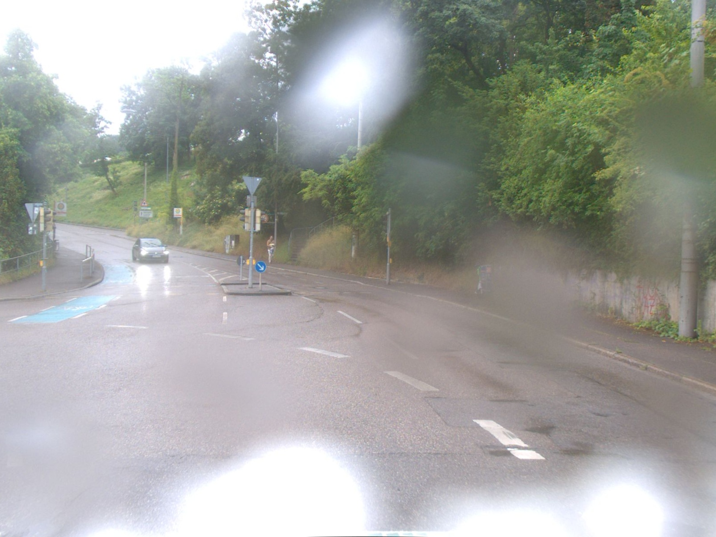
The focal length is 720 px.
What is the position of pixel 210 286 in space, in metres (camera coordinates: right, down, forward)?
(-6.28, 0.74, 30.78)

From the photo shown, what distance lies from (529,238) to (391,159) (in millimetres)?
10801

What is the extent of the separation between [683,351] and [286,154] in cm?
4107

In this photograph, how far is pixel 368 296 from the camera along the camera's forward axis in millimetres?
27008

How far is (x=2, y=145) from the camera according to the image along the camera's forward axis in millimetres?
33497

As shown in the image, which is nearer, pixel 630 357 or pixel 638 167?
pixel 630 357

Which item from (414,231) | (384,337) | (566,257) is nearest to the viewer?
(384,337)

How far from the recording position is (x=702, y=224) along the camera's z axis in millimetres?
13856

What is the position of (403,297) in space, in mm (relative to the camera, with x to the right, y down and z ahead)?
(1695, 1024, 26530)

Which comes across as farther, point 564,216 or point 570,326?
point 564,216

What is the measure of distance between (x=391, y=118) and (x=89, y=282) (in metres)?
14.8

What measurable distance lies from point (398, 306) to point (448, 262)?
10.2 metres

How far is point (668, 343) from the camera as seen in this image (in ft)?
43.2

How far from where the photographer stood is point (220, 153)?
5222 centimetres

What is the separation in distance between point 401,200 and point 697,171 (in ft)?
64.6

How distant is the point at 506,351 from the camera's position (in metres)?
12.7

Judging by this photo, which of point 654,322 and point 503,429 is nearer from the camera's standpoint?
point 503,429

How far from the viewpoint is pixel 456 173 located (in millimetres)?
24180

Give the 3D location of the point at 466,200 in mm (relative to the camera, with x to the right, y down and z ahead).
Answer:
(3712, -2221, 24722)

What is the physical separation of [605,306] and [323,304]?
27.7ft

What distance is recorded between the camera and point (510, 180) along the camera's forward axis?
20.2 meters

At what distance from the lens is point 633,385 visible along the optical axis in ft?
31.8

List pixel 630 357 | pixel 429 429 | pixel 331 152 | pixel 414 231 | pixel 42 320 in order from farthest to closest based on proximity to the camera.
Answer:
pixel 331 152
pixel 414 231
pixel 42 320
pixel 630 357
pixel 429 429
